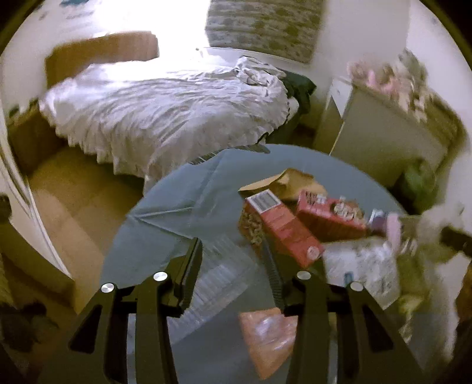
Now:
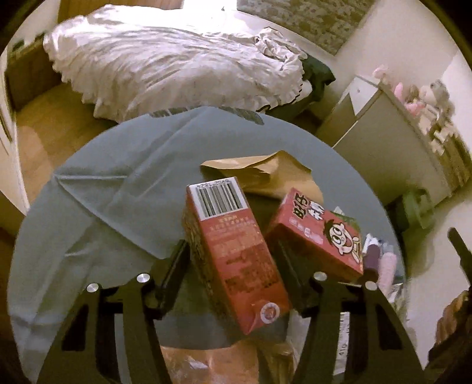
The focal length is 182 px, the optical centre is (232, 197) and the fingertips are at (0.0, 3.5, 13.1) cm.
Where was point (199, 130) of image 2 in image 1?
[228, 167]
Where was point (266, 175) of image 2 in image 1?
[283, 186]
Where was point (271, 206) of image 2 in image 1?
[292, 206]
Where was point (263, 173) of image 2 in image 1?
[281, 185]
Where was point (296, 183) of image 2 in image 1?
[304, 187]
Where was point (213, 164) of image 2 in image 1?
[247, 188]
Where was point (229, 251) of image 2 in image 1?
[280, 225]
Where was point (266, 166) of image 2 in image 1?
[282, 180]
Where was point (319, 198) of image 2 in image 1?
[324, 192]
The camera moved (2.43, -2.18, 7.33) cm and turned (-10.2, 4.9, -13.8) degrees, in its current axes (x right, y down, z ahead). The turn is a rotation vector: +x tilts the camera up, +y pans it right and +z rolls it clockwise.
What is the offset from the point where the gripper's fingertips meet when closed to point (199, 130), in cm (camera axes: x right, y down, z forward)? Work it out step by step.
Match in image 1: (228, 167)
Lens distortion: too large to triangulate
Depth by eye ≈ 18.2 cm
Right of the camera ≈ -3.5 cm
Down from the camera ≈ -7.2 cm
Offset = (right, down, depth) - fingertips = (-3.5, -7.2, 18.2) - (0.0, 3.5, 13.1) = (-3.5, -10.7, 5.1) cm
Is that point where the fingertips would close? no
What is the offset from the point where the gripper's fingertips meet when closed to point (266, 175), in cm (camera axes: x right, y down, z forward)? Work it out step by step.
Match in image 1: (283, 186)
Lens distortion: small
Corrected for the turn = (283, 186) rotated by (10.2, -4.9, 13.8) degrees = (273, 164)
Parallax in y = 164 - 175 = -11 px
Pixels from centre = 164 - 197 = -33 px
Depth = (focal length * move down - pixels from centre * move ahead) / parallax = (182 * (-2.18) - (-33) * 7.33) / (-11) = (-396.76 - (-241.89)) / (-11) = -154.87 / (-11) = 14.1 cm
Right of the camera = (x - centre x) * depth / focal length = (266 - 232) * 14.1 / 182 = 2.6 cm
Down from the camera = (y - centre y) * depth / focal length = (175 - 197) * 14.1 / 182 = -1.7 cm
Offset = (right, down, depth) - fingertips = (2.6, -1.7, 14.1) - (0.0, 3.5, 13.1) = (2.6, -5.2, 1.0) cm
Is that point where the fingertips would close? no
